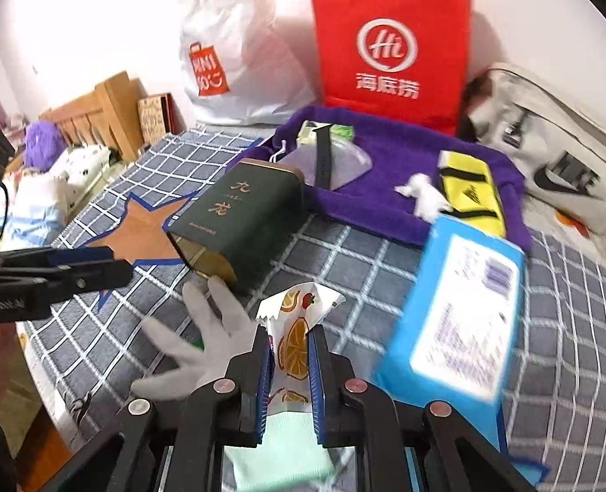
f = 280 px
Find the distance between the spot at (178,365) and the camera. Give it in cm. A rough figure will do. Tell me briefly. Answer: Estimated at 20 cm.
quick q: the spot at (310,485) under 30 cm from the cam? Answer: yes
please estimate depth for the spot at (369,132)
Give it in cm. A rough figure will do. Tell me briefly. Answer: Maybe 40 cm.
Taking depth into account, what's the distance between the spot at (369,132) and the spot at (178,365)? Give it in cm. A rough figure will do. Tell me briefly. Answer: 40 cm
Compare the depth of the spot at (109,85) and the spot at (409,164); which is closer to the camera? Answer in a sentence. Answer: The spot at (409,164) is the nearer one.
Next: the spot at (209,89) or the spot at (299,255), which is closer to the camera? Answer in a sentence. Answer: It's the spot at (299,255).
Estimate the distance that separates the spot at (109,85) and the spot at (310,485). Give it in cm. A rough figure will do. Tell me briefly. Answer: Best guess: 105 cm.
